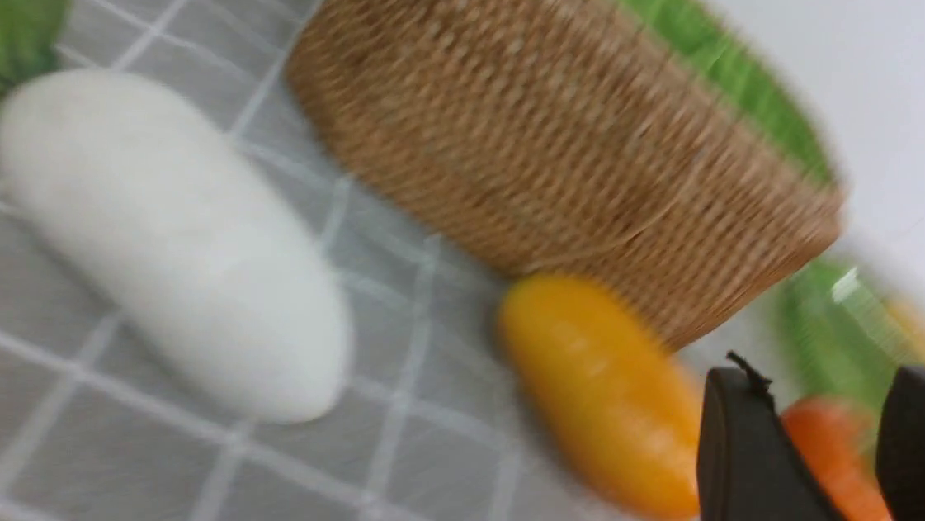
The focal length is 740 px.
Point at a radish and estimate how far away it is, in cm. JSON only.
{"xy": [174, 241], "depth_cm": 21.6}
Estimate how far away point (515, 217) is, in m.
0.327
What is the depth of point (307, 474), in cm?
24.0
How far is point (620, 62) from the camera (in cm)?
29.5
